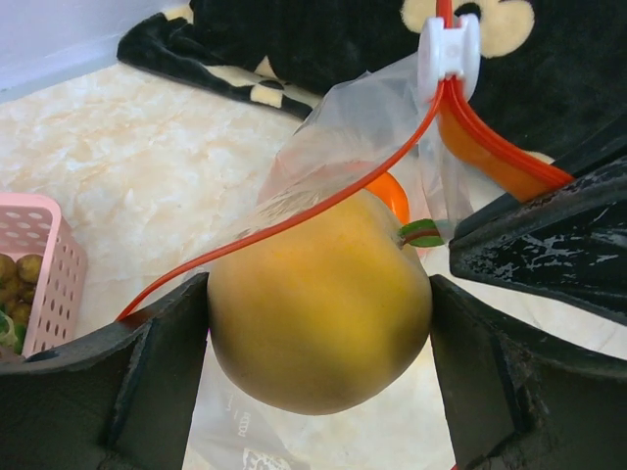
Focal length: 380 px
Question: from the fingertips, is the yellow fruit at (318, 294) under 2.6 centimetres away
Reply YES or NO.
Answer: NO

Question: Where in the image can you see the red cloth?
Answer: I'd need a view that shows the red cloth, and this one doesn't.

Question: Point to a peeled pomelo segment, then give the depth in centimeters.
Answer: I can't see the peeled pomelo segment here.

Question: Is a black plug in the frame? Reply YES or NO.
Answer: NO

